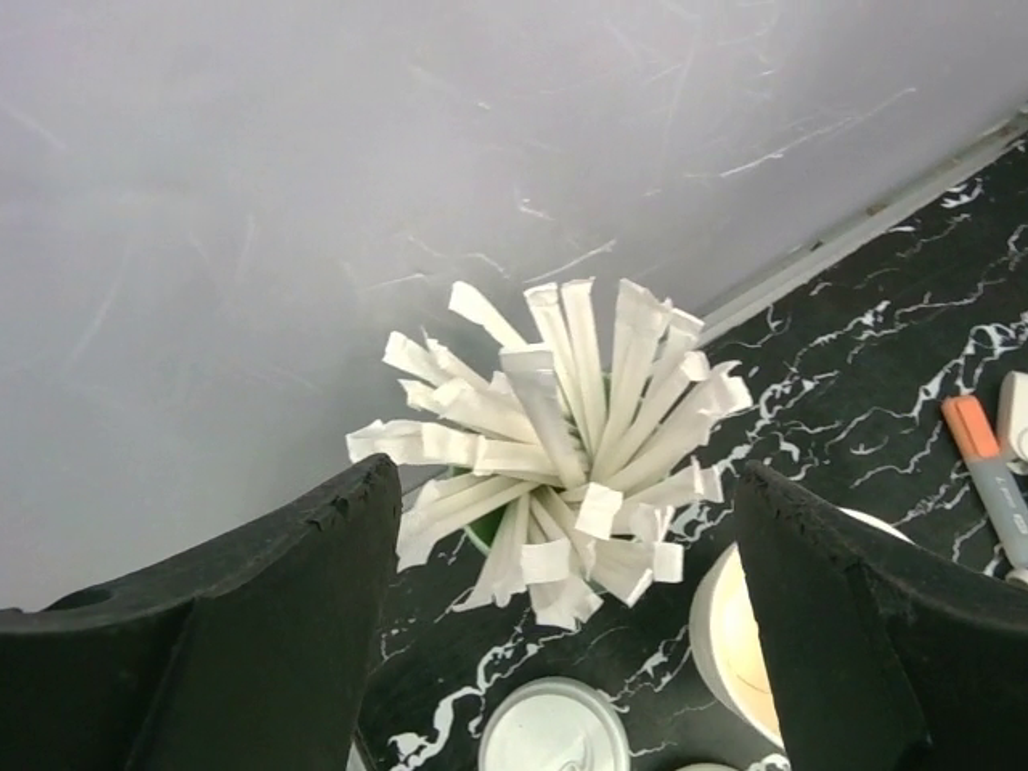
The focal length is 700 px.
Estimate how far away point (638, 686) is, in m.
0.44
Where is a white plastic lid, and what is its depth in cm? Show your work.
Location: (556, 731)
Edges: (489, 724), (620, 724)
Apparent size = 620 - 489 = 131 px
True size ~ 7.9 cm
Distance = focal length * true size / apparent size = 700 * 7.9 / 131 = 42.2 cm
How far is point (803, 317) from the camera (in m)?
0.51
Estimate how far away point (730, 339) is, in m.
0.51
